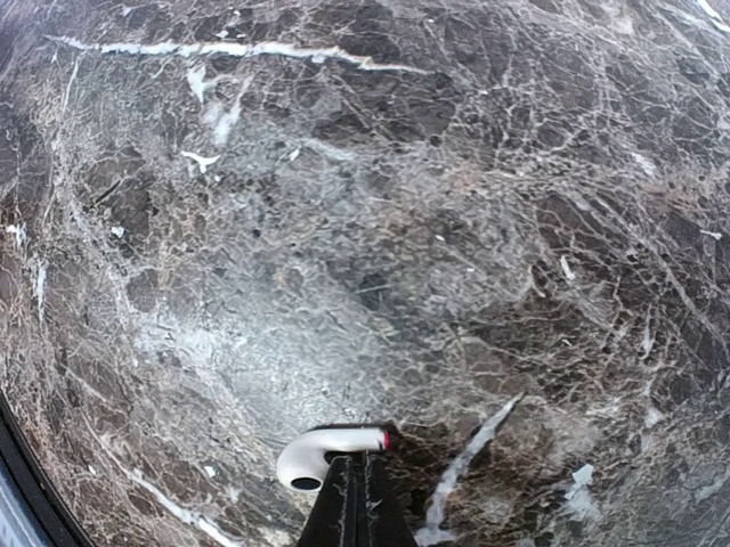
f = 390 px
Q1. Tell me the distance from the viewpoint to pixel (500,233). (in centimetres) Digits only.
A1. 9.7

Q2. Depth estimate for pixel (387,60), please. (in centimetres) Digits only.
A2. 11.0

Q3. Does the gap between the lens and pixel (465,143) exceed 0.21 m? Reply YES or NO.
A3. NO.

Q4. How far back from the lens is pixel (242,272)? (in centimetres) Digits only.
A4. 11.6

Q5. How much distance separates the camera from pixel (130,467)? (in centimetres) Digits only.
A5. 12.3

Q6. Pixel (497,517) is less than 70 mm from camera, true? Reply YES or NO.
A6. NO.

